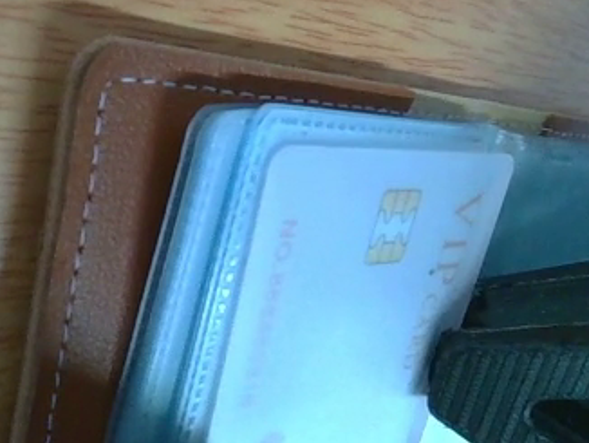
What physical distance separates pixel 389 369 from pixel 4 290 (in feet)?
0.217

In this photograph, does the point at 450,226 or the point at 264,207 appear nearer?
the point at 264,207

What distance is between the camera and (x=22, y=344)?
7.8 centimetres

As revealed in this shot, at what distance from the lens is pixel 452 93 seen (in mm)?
127

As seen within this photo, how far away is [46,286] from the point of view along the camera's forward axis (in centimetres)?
7.6

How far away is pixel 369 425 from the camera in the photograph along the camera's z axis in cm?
11.9

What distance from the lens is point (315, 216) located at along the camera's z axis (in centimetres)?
9.2

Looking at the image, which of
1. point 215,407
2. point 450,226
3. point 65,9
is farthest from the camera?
point 450,226

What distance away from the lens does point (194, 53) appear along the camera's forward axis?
8.0cm

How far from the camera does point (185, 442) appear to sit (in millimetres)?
89

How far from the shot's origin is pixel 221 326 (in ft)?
0.283

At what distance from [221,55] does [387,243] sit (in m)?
0.038

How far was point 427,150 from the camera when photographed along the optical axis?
10.5 centimetres

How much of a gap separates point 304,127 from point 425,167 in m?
0.027

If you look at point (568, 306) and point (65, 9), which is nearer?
point (65, 9)

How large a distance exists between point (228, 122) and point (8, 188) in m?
0.025

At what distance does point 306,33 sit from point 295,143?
0.019 meters

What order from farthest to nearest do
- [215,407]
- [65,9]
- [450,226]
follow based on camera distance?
[450,226], [215,407], [65,9]

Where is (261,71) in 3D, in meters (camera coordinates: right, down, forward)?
(-0.004, -0.018, 0.089)

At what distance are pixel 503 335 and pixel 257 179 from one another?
58 millimetres

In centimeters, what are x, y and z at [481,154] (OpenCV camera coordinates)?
(2.8, -1.0, 11.6)

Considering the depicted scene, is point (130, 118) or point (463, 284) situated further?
point (463, 284)

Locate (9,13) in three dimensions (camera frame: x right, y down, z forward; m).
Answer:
(-0.027, -0.020, 0.065)
